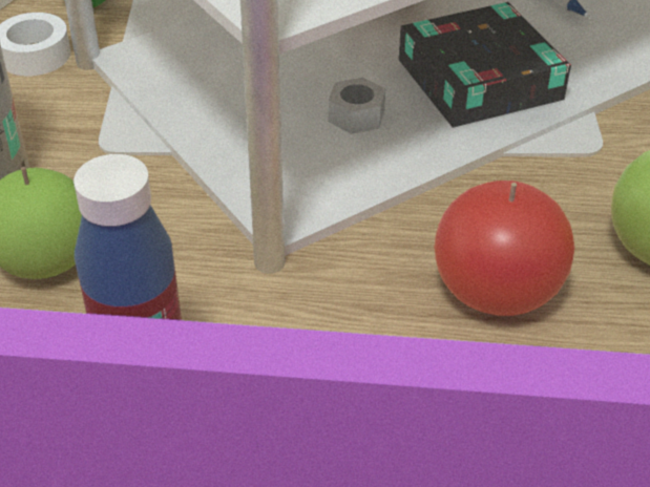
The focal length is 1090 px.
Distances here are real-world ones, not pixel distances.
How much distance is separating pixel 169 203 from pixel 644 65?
12.80 inches

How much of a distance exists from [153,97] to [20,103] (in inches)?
3.50

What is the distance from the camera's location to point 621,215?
1.876ft

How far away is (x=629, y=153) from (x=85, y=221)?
0.36 metres

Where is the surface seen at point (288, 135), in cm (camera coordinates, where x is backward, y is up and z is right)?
(-66.3, 6.6, -2.2)

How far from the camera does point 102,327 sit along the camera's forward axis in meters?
0.35

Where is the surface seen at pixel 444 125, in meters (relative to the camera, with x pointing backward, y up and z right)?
(-0.672, 0.073, 0.073)

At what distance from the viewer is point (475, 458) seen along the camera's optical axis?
1.164 ft

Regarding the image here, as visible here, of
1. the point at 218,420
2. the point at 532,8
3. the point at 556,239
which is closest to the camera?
the point at 218,420

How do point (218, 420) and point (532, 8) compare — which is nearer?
point (218, 420)

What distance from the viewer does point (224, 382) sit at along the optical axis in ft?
1.11

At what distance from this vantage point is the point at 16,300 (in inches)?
22.50

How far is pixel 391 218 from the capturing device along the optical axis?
620 millimetres

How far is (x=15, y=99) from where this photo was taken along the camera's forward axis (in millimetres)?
703

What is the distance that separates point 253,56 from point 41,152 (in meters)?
0.22

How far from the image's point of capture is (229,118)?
2.219ft
